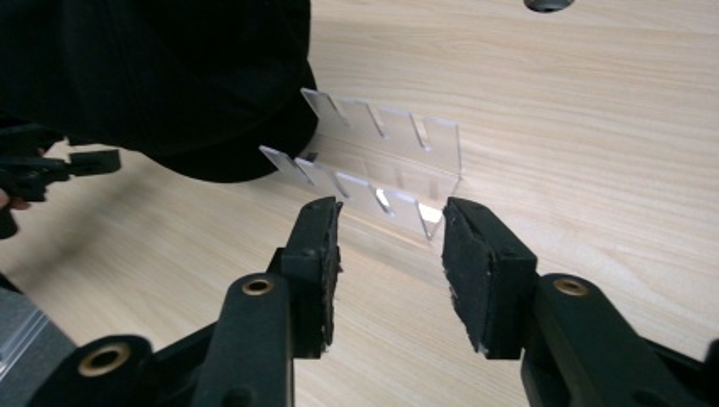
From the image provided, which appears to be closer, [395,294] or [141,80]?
[141,80]

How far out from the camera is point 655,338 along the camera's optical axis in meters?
0.227

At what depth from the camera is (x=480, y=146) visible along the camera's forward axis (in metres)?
0.321

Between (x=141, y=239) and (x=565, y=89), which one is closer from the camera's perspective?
(x=565, y=89)

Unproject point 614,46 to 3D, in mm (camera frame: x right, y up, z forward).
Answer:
(232, 142, 331)

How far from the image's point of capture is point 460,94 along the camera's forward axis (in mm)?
355

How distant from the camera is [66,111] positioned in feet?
0.730

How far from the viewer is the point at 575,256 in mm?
260

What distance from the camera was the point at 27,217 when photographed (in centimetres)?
45.6

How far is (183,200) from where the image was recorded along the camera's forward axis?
393 millimetres

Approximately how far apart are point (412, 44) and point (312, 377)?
34.3 cm

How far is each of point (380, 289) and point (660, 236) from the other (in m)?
0.199

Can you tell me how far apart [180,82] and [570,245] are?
28.4 centimetres

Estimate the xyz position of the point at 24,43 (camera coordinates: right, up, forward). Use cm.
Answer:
(-18.0, 8.6, 19.7)

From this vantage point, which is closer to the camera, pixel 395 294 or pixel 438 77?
pixel 395 294

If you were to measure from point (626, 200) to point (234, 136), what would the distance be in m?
0.291

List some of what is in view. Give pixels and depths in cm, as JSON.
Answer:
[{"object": "cap", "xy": [151, 75], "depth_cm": 21.3}, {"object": "rack", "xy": [380, 160], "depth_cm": 34.0}]

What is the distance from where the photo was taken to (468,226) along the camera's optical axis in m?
0.090
